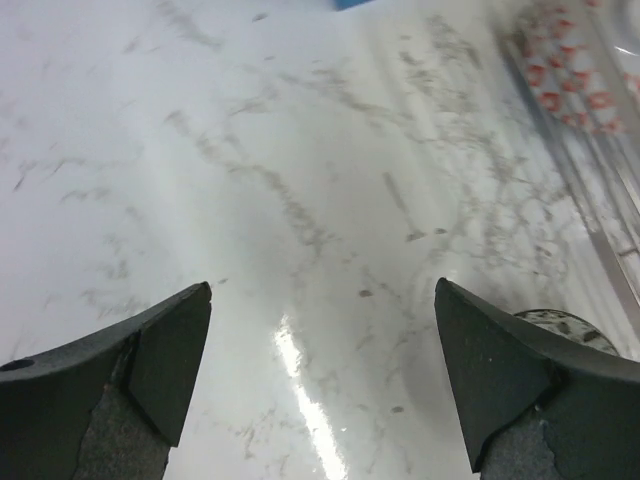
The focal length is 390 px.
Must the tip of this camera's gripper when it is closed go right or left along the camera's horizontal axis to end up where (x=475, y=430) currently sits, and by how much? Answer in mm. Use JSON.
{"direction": "right", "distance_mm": 44}

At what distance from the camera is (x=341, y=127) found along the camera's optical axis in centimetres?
32.6

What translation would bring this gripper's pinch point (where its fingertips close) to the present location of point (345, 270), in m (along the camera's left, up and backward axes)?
(-0.018, -0.005, -0.167)

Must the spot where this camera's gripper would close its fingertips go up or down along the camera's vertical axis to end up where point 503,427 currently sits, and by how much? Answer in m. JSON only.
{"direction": "down", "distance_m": 0.026}

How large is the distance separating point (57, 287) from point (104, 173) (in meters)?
0.10

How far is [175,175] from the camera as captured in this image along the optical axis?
0.32 meters

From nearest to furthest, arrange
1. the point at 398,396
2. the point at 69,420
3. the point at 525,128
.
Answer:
the point at 69,420
the point at 398,396
the point at 525,128

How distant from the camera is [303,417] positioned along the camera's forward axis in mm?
306

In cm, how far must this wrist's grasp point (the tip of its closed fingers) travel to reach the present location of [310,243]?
16.9

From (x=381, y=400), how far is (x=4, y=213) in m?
0.34

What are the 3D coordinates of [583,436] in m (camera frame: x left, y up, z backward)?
(-0.043, -0.033, -0.065)

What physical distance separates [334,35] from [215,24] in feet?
0.33

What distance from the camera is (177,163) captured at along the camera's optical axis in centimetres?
32.1

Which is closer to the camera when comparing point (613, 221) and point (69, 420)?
point (69, 420)

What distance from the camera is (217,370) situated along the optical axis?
0.31 m

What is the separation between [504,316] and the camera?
10.6 centimetres

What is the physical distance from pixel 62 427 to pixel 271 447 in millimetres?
269

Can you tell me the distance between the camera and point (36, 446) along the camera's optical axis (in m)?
0.06

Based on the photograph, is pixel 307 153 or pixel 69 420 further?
pixel 307 153

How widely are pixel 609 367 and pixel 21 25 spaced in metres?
0.45

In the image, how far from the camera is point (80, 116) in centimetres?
32.3

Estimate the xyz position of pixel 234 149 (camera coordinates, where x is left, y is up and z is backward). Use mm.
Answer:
(75, 76, -323)

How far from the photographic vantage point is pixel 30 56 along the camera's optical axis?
12.84 inches

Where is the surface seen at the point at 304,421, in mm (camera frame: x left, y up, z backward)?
(17, -141, -305)

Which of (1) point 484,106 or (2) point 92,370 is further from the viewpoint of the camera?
(1) point 484,106

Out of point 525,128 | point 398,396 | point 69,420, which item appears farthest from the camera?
point 525,128

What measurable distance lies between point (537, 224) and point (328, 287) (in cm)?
18.0
